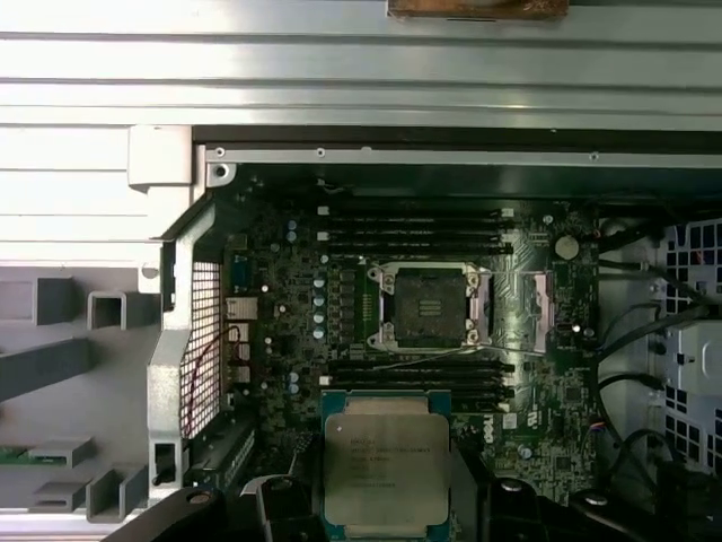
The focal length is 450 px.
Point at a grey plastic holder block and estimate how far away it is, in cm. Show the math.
Position in the image: (38, 302)
Edges: (39, 278), (39, 324)
Apparent size = 324 − 278 = 46 px
Real size ≈ 3.6 cm
Depth = focal length × real size ÷ apparent size = 450 × 3.6 ÷ 46 = 35.2 cm
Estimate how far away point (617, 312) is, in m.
0.39
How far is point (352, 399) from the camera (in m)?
0.16
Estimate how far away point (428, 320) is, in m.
0.37
